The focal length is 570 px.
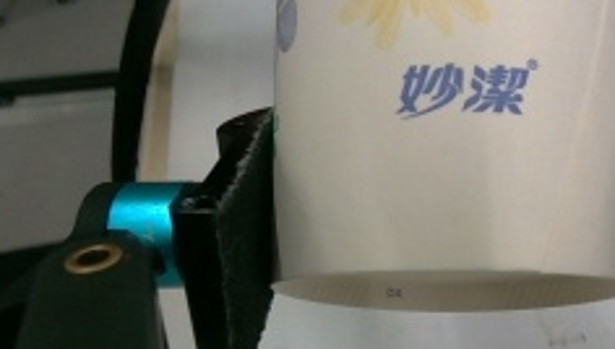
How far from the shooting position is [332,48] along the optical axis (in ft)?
0.265

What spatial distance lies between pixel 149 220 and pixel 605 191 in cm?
6.5

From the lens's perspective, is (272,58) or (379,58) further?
(272,58)

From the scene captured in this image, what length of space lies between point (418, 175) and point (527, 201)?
0.048 feet

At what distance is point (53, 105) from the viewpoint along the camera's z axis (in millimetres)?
1490

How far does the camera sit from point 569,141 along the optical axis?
7.2 cm

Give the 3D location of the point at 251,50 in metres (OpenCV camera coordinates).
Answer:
(-0.033, -0.076, 0.359)

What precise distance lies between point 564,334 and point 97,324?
180 mm

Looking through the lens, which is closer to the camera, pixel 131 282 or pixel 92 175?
pixel 131 282

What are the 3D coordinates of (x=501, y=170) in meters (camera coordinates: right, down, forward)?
(0.025, -0.001, 0.071)

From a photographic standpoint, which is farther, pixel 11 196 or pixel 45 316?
pixel 11 196

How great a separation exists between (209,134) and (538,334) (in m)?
0.189

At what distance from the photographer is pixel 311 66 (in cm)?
8.4

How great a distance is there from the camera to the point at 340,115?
0.080 m

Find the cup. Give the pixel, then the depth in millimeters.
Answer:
(452, 89), 73 millimeters

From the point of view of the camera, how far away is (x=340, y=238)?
3.07 inches

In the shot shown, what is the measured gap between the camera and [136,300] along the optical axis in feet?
0.219

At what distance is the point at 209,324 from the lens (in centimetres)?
8.1
